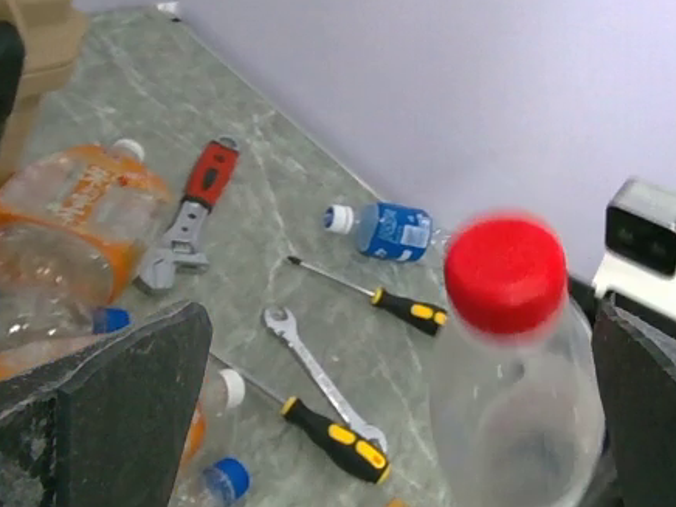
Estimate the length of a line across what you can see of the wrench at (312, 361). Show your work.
Actual size ≈ 17.1 cm
Edges: (269, 308), (386, 452)
Size in pixels = sqrt((386 - 269)^2 + (452 - 308)^2) = 186 px
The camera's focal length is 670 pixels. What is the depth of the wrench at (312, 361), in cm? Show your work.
Depth = focal length * actual size / size in pixels = 670 * 17.1 / 186 = 61.6 cm
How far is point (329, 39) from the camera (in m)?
0.858
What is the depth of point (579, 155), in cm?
79.1
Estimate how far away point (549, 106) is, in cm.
78.0
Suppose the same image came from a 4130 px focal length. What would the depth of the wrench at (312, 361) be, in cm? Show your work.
Depth = focal length * actual size / size in pixels = 4130 * 17.1 / 186 = 379.7 cm
